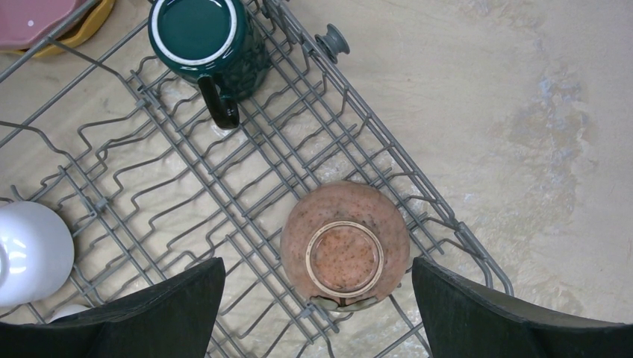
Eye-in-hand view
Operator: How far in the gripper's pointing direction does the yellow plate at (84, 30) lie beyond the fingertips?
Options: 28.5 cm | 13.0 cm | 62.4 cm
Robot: 28.5 cm
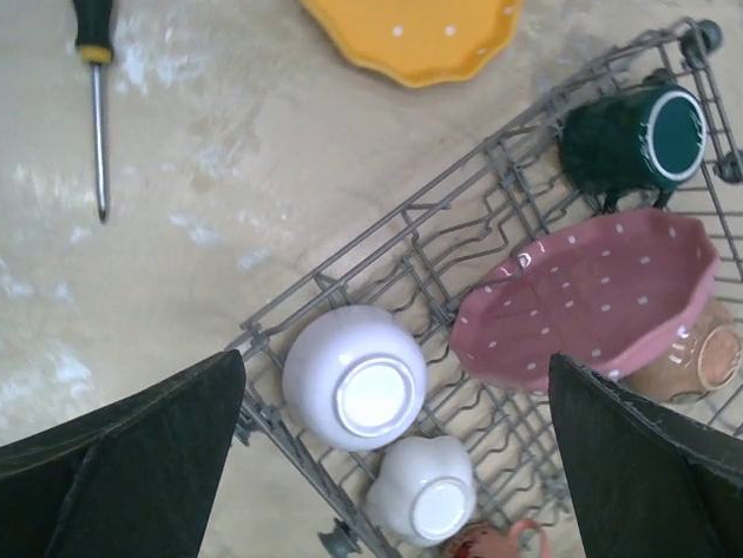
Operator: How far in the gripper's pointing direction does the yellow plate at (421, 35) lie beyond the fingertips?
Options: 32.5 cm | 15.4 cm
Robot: 32.5 cm
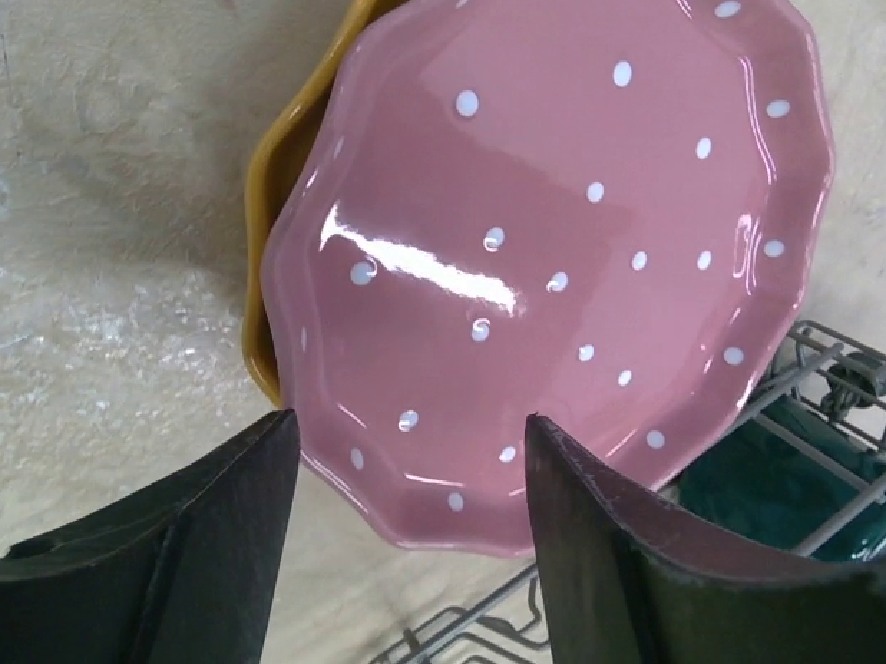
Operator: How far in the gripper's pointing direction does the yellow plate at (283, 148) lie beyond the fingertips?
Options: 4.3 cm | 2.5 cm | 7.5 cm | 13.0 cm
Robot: 4.3 cm
